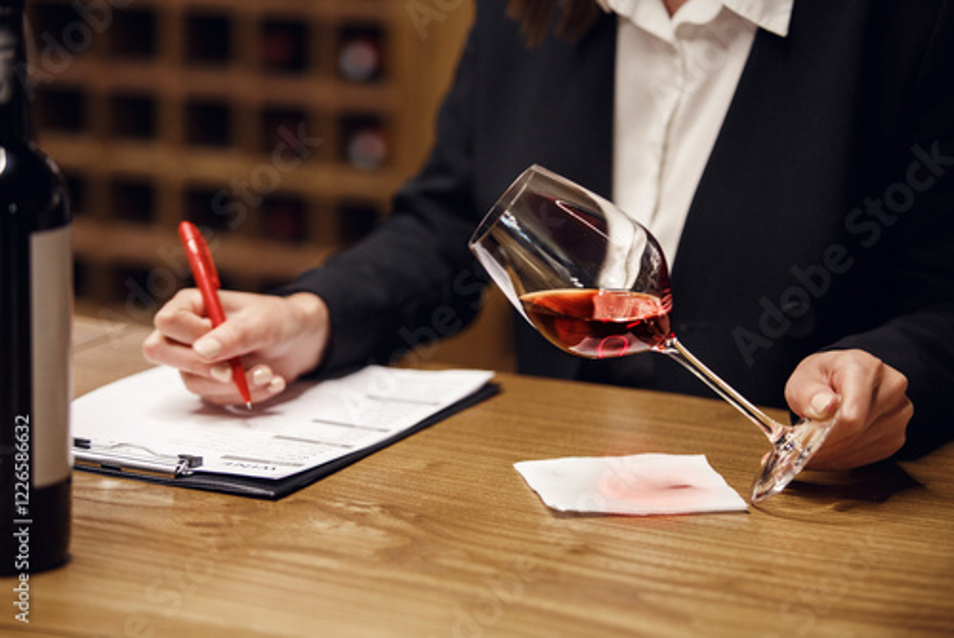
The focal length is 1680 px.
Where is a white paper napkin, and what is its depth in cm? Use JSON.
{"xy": [630, 484], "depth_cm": 90.1}
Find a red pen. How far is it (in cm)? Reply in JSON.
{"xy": [210, 293], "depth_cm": 103.6}
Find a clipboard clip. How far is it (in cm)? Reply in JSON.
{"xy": [132, 459], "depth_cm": 90.9}
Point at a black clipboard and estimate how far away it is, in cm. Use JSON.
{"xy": [233, 482], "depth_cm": 88.4}
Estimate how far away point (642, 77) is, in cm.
121.9
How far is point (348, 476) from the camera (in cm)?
90.9
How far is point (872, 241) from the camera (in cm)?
117.5
